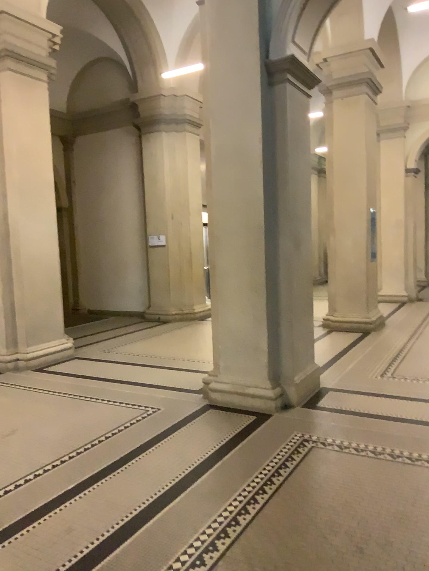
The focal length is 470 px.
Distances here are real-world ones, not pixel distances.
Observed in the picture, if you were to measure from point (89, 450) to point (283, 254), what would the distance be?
236 centimetres

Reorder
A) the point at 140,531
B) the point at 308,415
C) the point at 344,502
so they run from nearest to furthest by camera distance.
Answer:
1. the point at 140,531
2. the point at 344,502
3. the point at 308,415

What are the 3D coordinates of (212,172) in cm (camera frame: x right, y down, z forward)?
(-1, -103, 454)

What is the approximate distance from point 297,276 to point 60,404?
8.60 feet

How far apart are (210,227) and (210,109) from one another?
1114 mm

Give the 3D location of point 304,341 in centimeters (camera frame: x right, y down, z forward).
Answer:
(86, 59, 453)

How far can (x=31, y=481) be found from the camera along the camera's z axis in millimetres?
3182

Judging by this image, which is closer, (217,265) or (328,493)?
(328,493)

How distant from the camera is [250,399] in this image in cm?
449

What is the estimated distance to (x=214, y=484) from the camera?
3070 millimetres

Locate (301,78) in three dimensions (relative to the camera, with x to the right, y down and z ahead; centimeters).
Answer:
(82, -187, 441)

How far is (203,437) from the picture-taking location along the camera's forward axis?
3816 millimetres

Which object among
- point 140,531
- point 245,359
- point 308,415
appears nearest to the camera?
point 140,531

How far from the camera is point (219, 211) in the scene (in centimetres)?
453

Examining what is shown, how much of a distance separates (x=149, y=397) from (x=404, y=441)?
2449 millimetres

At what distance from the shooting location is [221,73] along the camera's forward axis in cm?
441

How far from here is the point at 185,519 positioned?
2691 millimetres

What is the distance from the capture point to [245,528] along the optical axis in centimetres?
258

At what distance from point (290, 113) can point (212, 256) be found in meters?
1.54

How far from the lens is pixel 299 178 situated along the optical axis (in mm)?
4512

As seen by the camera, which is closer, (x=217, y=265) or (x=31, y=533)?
(x=31, y=533)

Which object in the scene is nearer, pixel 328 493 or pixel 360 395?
pixel 328 493

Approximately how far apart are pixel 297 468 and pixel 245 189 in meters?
2.43
